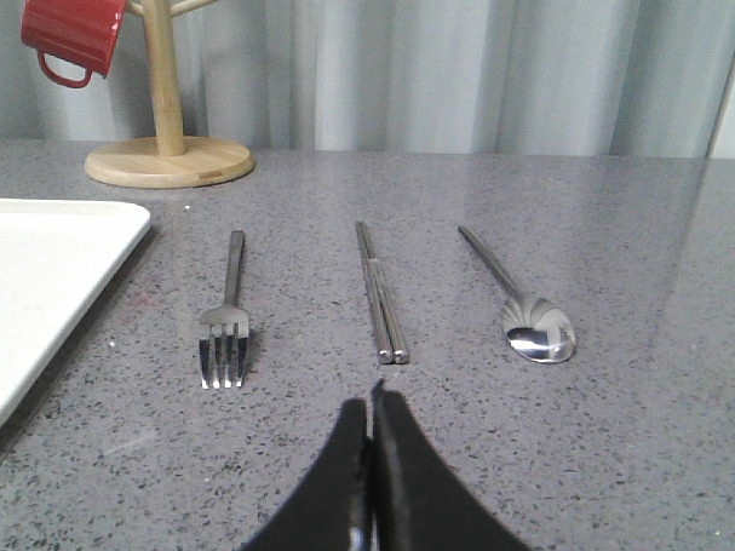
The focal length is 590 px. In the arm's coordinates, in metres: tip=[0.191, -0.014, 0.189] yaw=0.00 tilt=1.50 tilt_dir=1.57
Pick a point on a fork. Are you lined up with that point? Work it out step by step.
Fork: at (229, 314)
Going straight down, the gripper lands: below the image
Gap right in the image ≈ -0.072 m
Gap up in the image ≈ 0.176 m
Image right, in the arm's axes = (cos(yaw), sin(yaw)) = (cos(0.00), sin(0.00)) = (1.000, 0.000)
Image up, in the arm's axes = (-sin(yaw), cos(yaw)) = (0.000, 1.000)
Move = gap right × image right + gap up × image up = -0.072 × (1.000, 0.000) + 0.176 × (0.000, 1.000) = (-0.072, 0.176) m
New position = tip + move = (0.191, -0.014) + (-0.072, 0.176) = (0.119, 0.162) m
Distance to move = √((-0.072)² + 0.176²) = 0.190 m
Lined up (within 0.02 m)? 0.190 ≥ 0.02, so no
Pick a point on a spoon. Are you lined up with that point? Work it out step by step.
Spoon: at (521, 302)
Going straight down, the gripper lands: below the image
Gap right in the image ≈ 0.085 m
Gap up in the image ≈ 0.209 m
Image right, in the arm's axes = (cos(yaw), sin(yaw)) = (cos(0.00), sin(0.00)) = (1.000, 0.000)
Image up, in the arm's axes = (-sin(yaw), cos(yaw)) = (0.000, 1.000)
Move = gap right × image right + gap up × image up = 0.085 × (1.000, 0.000) + 0.209 × (0.000, 1.000) = (0.085, 0.209) m
New position = tip + move = (0.191, -0.014) + (0.085, 0.209) = (0.276, 0.195) m
Distance to move = √(0.085² + 0.209²) = 0.226 m
Lined up (within 0.02 m)? 0.226 ≥ 0.02, so no
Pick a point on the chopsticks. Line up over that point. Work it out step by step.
Chopsticks: at (380, 294)
Going straight down, the gripper lands: below the image
Gap right in the image ≈ 0.006 m
Gap up in the image ≈ 0.221 m
Image right, in the arm's axes = (cos(yaw), sin(yaw)) = (cos(0.00), sin(0.00)) = (1.000, 0.000)
Image up, in the arm's axes = (-sin(yaw), cos(yaw)) = (0.000, 1.000)
Move = gap right × image right + gap up × image up = 0.006 × (1.000, 0.000) + 0.221 × (0.000, 1.000) = (0.006, 0.221) m
New position = tip + move = (0.191, -0.014) + (0.006, 0.221) = (0.197, 0.207) m
Distance to move = √(0.006² + 0.221²) = 0.221 m
Lined up before moving (within 0.02 m)? 0.221 ≥ 0.02, so no
